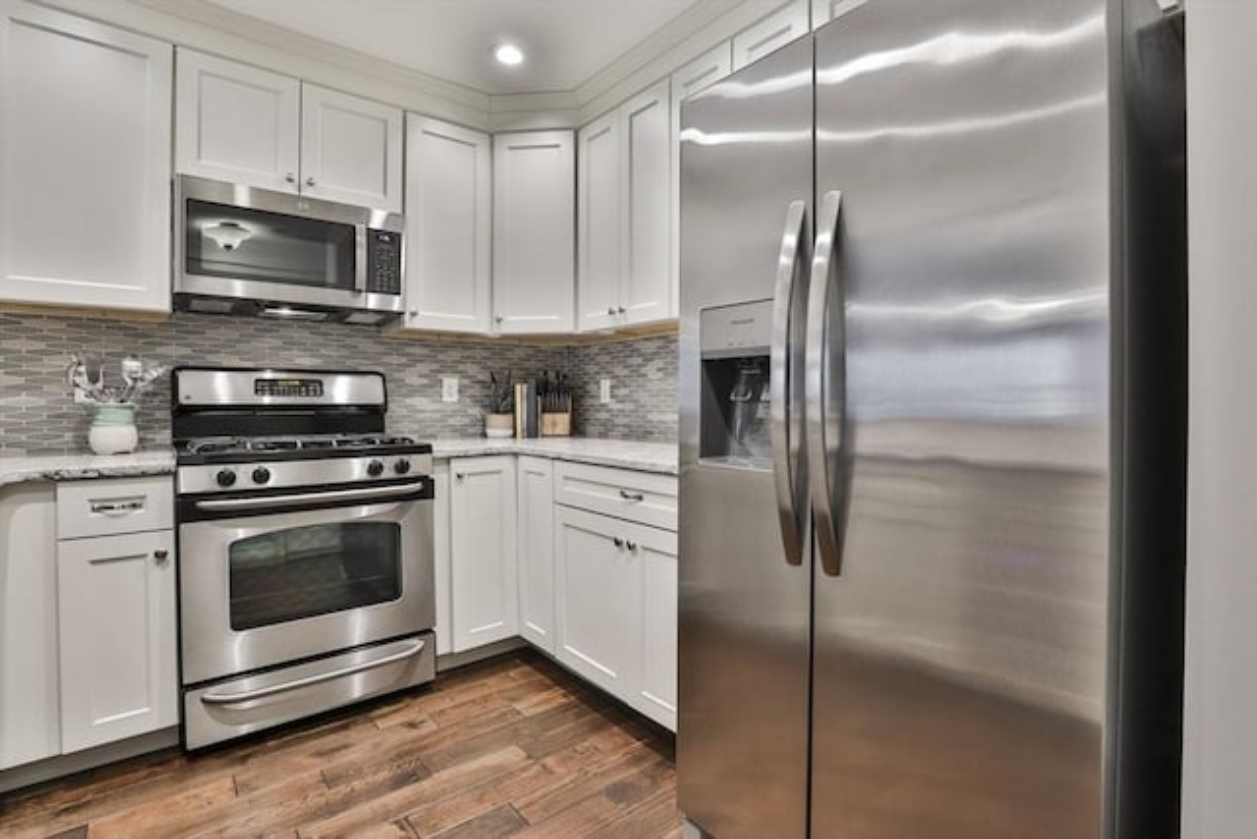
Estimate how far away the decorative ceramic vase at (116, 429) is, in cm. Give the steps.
Opposite edges: (112, 403), (112, 455)
Real size ≈ 17.2 cm
Size in the image = 455 − 403 = 52 px
Focal length ≈ 650 px
Depth = focal length × real size / size in the image = 650 × 17.2 / 52 = 215.0 cm
